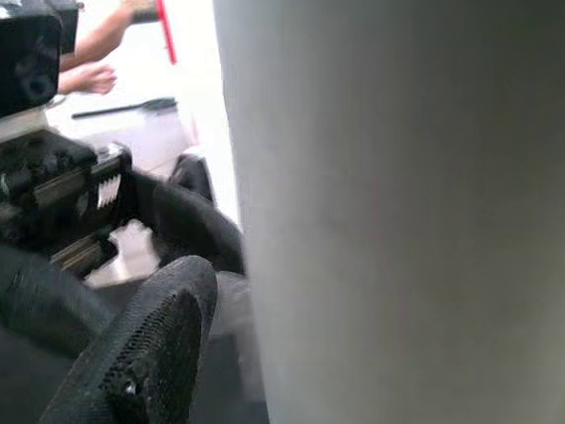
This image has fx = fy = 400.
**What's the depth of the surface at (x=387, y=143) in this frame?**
4.8cm.

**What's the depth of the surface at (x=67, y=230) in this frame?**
15.0cm.

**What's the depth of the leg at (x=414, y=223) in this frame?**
5.1cm.

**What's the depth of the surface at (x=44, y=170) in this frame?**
13.2cm.

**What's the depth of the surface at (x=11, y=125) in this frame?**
13.9cm.

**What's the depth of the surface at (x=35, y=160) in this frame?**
13.4cm.

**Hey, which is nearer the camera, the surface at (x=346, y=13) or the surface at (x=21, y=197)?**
The surface at (x=346, y=13).

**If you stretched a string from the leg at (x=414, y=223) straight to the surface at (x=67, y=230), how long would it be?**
13.9cm.

